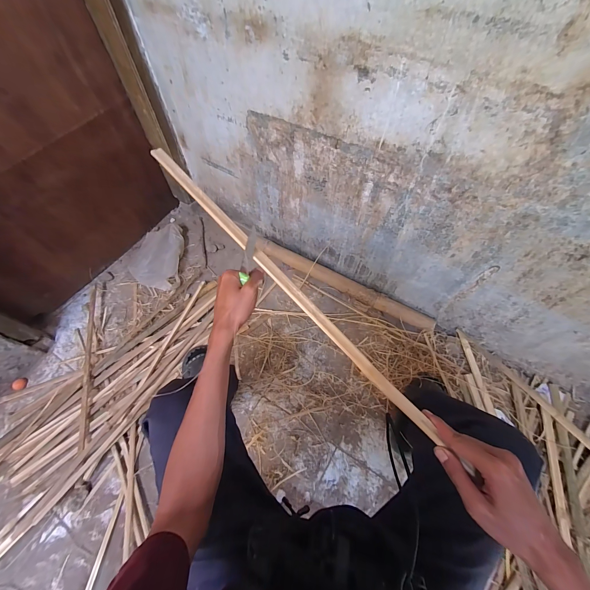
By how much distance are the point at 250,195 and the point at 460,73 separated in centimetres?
81.2

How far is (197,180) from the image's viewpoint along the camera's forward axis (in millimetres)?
1307

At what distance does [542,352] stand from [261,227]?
47.23 inches

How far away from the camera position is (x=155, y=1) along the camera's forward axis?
2.466 ft

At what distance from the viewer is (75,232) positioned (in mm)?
1105

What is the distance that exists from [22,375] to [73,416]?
324 millimetres

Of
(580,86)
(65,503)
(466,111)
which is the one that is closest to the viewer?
(580,86)

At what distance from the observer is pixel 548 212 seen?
2.029ft

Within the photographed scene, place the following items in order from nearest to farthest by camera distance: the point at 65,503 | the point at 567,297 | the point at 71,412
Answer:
the point at 567,297, the point at 65,503, the point at 71,412

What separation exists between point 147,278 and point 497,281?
1312 mm

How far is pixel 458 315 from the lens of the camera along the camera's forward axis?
1034 mm

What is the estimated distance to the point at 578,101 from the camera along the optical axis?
0.470 m

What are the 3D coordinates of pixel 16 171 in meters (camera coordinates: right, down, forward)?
(-0.855, -0.379, 0.843)

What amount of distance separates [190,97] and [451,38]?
80.0 cm

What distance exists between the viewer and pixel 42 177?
35.69 inches

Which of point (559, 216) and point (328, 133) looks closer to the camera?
point (559, 216)

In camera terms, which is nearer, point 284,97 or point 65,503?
point 284,97

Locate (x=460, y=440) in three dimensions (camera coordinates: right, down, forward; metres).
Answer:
(0.207, 0.182, 0.343)

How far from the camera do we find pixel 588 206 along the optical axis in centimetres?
57.3

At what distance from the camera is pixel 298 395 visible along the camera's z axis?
1.002 m

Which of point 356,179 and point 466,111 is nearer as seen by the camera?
point 466,111

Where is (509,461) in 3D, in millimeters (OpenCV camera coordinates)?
(247, 192, 317)

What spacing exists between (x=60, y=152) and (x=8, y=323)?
0.613m
